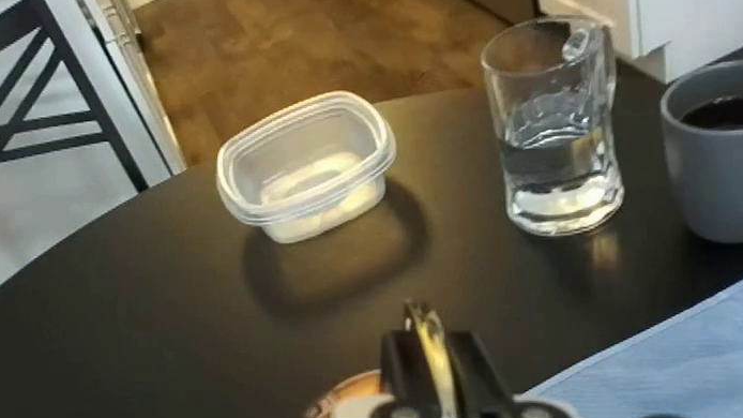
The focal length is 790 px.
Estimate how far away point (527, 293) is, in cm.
61.8
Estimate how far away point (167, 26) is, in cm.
377.5
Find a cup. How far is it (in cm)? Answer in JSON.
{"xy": [733, 107], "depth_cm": 57.3}
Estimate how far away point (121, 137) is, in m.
1.505
